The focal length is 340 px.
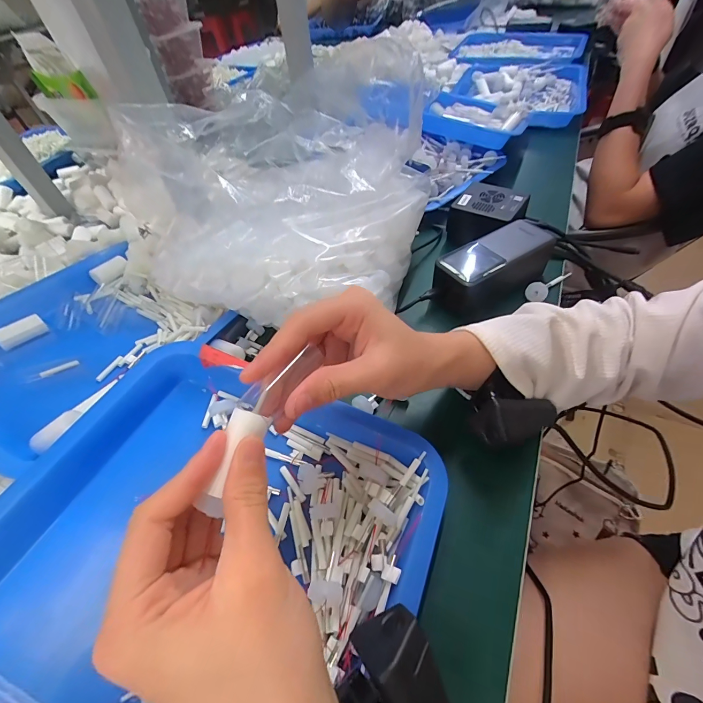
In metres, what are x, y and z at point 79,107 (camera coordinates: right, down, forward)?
(-0.453, -0.407, 0.574)

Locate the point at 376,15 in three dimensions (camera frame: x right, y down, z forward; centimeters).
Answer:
(10.4, -140.2, 143.4)

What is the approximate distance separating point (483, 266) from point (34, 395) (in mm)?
432

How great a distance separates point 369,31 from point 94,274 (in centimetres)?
152.5

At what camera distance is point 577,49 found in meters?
0.94

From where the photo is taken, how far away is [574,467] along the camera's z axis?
0.76 meters

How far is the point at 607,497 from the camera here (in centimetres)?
68.7

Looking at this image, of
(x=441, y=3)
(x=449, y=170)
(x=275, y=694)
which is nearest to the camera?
(x=275, y=694)

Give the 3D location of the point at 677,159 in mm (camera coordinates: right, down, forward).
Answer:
(521, -306, 550)

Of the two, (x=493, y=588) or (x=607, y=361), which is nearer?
(x=493, y=588)

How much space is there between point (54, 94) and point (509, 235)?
753 mm

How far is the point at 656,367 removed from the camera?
25.6 cm

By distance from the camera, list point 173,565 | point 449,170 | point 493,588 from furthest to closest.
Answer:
point 449,170 > point 493,588 > point 173,565

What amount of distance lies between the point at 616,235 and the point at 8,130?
0.98m

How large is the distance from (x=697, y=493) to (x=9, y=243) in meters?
1.45

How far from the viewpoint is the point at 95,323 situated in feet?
1.22

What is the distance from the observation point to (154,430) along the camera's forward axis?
11.33 inches

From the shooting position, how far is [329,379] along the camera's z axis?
18.5 centimetres

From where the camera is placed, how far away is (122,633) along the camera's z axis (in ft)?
0.39

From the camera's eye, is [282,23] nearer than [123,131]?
No

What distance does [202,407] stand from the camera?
1.007 feet

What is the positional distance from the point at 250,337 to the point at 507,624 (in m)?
0.32

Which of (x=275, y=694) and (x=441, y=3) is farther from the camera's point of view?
(x=441, y=3)
